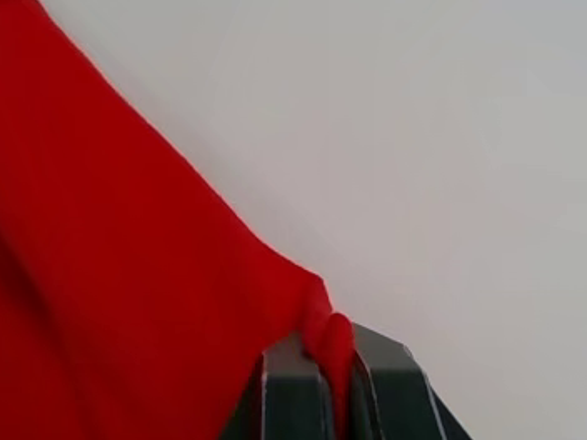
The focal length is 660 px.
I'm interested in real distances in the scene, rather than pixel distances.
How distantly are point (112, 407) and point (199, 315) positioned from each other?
1.9 centimetres

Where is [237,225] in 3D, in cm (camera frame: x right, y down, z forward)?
(-1.0, 0.1, 11.2)

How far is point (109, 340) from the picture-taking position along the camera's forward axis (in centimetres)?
9.9

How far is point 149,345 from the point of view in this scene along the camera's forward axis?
0.322 feet

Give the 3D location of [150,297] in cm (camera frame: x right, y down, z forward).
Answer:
(-2.3, 1.3, 10.4)

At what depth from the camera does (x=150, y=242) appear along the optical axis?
0.366 ft

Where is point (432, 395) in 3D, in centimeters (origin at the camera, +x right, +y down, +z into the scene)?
(1.5, 1.9, 6.9)

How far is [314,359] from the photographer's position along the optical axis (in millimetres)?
78

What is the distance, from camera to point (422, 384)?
0.07 m

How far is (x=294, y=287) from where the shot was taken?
0.331ft

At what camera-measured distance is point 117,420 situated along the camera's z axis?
9.2 centimetres

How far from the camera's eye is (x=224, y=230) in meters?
0.11

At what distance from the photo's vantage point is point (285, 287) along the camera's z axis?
0.10 metres
